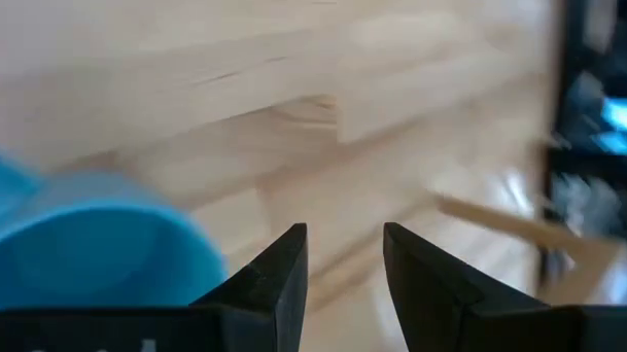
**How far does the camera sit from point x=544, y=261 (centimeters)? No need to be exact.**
63

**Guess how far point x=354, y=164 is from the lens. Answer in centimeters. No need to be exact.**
29

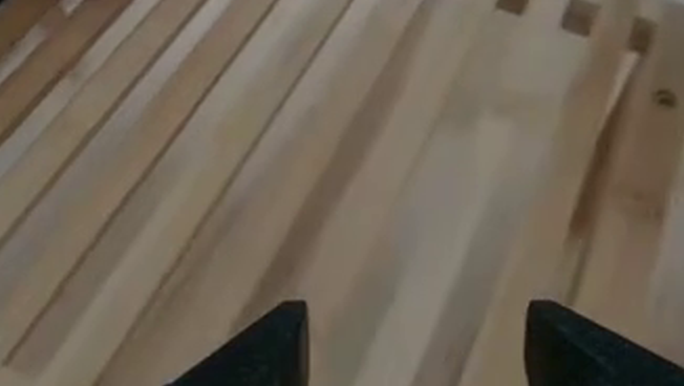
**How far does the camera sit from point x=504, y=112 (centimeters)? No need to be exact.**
24

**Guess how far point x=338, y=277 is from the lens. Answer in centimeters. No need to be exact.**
20

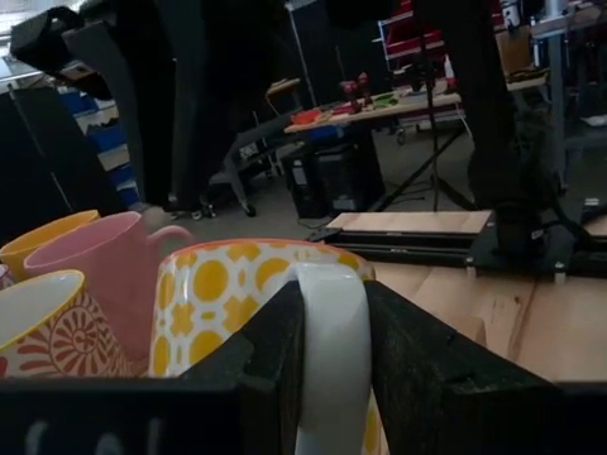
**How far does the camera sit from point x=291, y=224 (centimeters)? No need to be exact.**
306

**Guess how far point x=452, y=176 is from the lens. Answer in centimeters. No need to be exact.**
306

